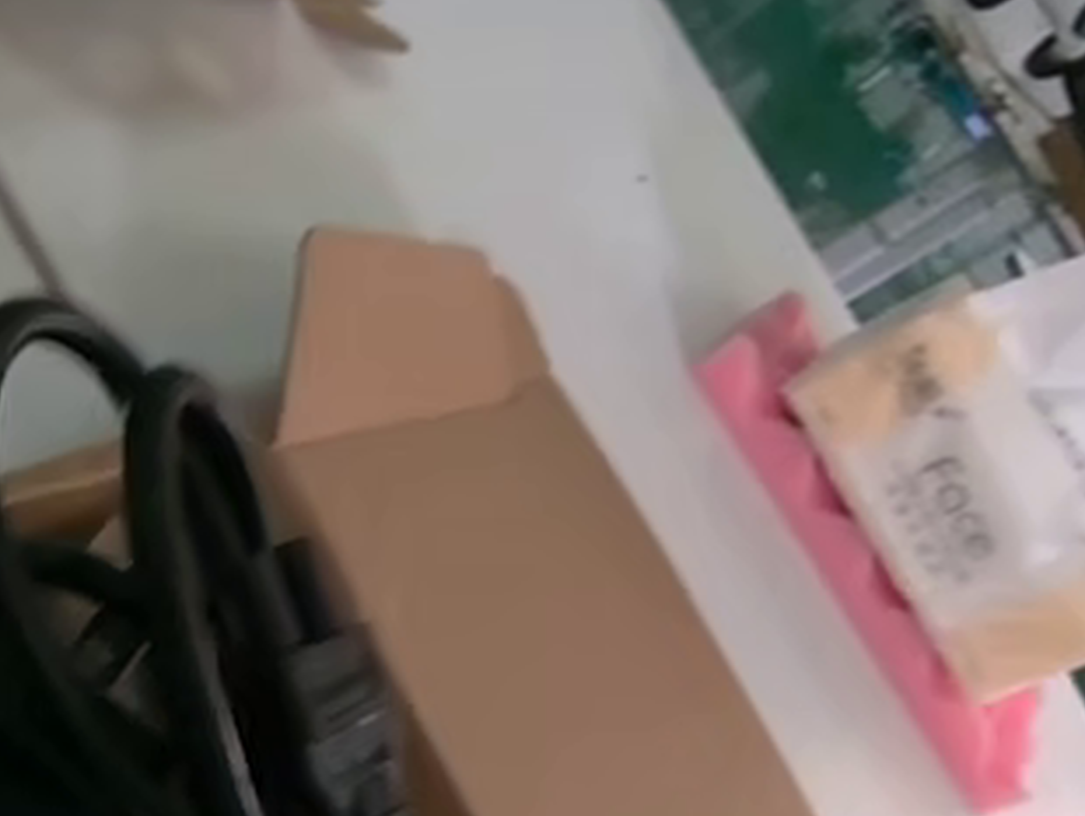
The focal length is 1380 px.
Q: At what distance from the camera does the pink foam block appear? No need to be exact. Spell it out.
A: Fifty-seven centimetres
